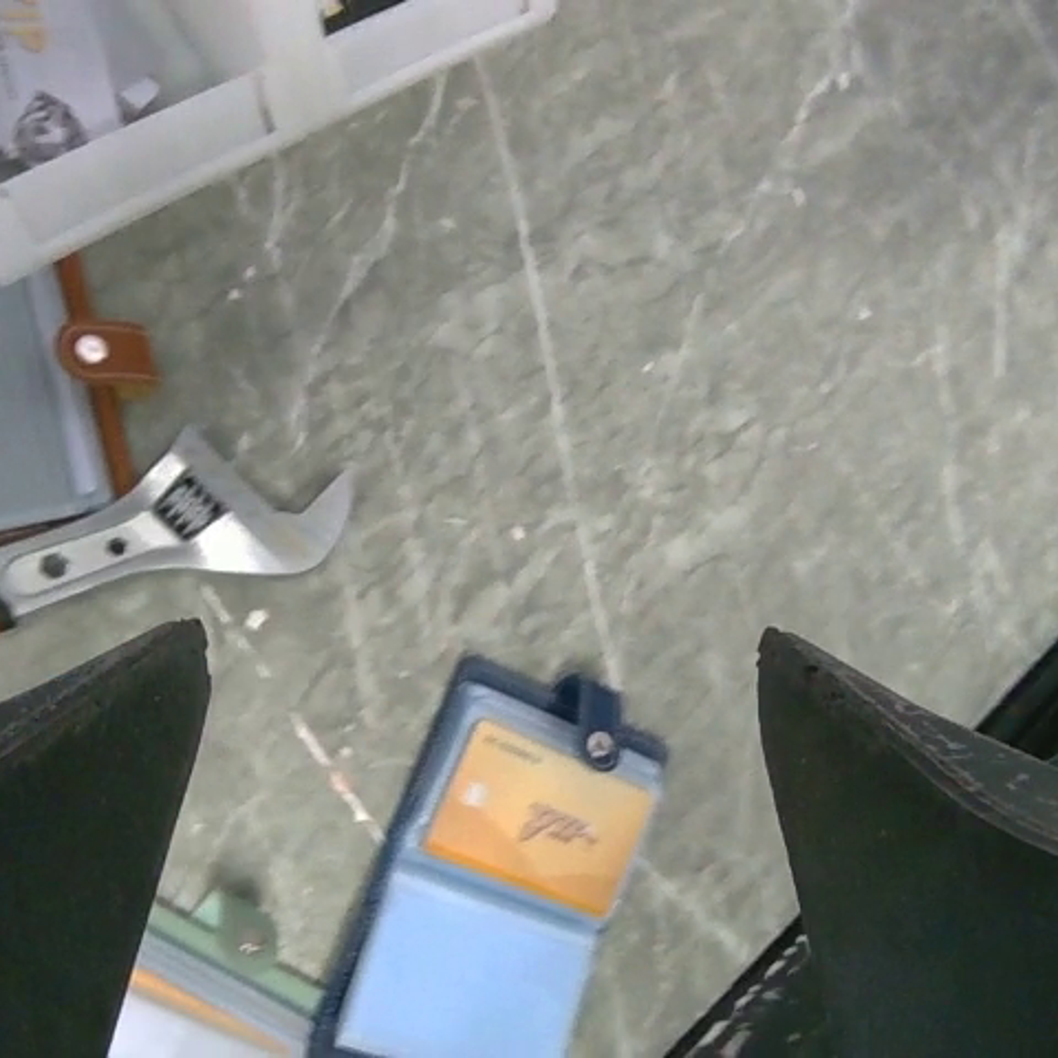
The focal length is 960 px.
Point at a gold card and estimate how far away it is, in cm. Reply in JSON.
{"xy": [543, 816], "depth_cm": 37.6}
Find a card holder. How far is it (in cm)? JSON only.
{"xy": [459, 975], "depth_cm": 35.9}
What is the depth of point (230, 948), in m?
0.335
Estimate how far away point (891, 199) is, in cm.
49.5
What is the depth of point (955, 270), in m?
0.510
